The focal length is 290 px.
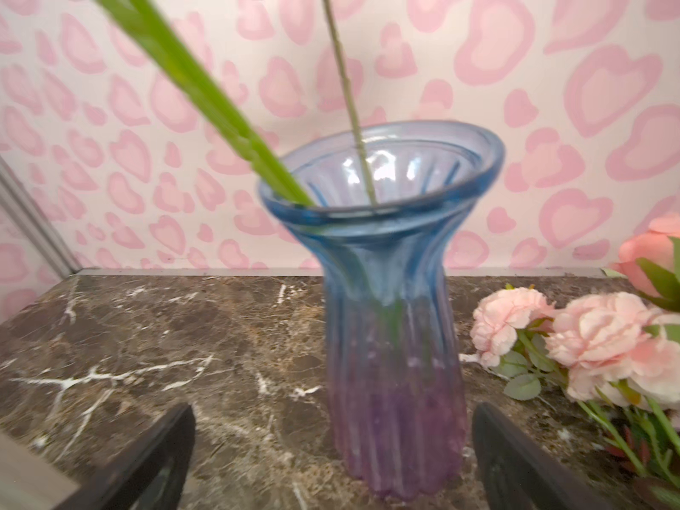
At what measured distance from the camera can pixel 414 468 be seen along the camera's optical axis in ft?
0.591

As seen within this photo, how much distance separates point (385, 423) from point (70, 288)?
2.077ft

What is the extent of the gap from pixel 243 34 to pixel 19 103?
1.288ft

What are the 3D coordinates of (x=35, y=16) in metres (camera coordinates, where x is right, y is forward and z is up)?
(-0.390, 0.352, 0.284)

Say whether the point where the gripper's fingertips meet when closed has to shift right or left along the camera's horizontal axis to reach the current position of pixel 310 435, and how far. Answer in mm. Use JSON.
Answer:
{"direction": "left", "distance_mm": 24}

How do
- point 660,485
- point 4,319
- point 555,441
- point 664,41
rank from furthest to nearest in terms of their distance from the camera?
point 4,319 > point 664,41 > point 555,441 > point 660,485

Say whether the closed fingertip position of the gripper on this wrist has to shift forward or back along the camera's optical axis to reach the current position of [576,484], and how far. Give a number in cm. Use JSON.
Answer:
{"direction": "back", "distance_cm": 3.0}

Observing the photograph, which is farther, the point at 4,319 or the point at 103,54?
the point at 4,319

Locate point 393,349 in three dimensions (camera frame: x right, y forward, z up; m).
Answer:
(0.026, 0.141, -0.043)

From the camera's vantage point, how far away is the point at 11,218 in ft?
1.667

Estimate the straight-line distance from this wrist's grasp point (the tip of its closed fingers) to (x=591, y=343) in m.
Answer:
0.184

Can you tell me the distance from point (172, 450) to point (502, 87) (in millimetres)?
380

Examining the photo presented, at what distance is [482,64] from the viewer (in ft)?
0.978

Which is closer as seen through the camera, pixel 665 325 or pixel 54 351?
pixel 665 325

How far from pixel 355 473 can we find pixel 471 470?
0.086 m

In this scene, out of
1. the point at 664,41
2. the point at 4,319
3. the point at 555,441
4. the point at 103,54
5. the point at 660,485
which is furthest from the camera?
the point at 4,319

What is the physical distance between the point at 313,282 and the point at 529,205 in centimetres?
29.5

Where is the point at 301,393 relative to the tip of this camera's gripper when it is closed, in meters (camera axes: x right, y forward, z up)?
(-0.036, 0.189, -0.079)

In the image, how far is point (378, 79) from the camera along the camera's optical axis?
0.322m

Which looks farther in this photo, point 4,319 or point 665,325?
point 4,319

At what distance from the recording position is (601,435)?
223mm

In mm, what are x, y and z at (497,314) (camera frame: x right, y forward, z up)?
(139, 258, -49)

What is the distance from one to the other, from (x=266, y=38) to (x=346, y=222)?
32.7 centimetres

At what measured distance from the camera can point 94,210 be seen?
0.508 meters

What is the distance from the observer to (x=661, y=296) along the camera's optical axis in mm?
208

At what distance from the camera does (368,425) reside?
0.570 ft

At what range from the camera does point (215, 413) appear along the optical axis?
10.99 inches
